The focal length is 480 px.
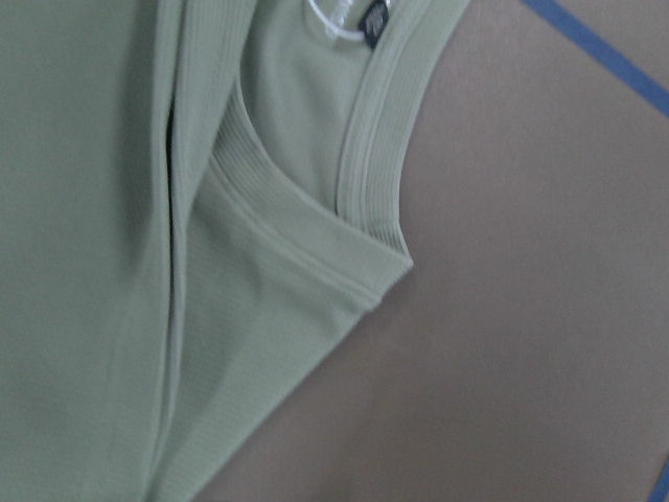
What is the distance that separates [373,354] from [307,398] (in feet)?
0.107

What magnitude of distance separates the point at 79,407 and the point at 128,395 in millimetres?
17

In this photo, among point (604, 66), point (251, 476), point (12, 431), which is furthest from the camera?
point (604, 66)

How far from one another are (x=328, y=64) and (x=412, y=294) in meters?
0.099

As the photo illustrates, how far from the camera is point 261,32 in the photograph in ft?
0.602

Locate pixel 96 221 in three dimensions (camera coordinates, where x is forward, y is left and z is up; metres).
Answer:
(0.174, 0.086, 0.010)

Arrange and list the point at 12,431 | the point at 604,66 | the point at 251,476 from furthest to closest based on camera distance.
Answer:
the point at 604,66 → the point at 251,476 → the point at 12,431

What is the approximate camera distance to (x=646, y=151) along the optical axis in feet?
0.753

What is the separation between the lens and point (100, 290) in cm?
17.5

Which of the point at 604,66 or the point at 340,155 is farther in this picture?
the point at 604,66

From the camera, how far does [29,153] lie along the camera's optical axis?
0.552ft

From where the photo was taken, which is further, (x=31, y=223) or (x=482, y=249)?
(x=482, y=249)

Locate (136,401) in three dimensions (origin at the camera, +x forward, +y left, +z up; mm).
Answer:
(179, 74, -56)

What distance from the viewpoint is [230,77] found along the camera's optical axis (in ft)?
0.590

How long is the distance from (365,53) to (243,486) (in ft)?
0.589

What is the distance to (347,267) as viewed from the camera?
7.67 inches

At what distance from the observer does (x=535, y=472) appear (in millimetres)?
225

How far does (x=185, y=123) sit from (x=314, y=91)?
5.1 centimetres

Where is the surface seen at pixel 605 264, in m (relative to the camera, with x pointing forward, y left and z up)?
(0.228, -0.127, -0.007)

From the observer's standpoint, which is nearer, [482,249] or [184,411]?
[184,411]

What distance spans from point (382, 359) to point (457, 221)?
0.220 feet

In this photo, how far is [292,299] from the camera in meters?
0.191

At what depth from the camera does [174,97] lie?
0.574ft
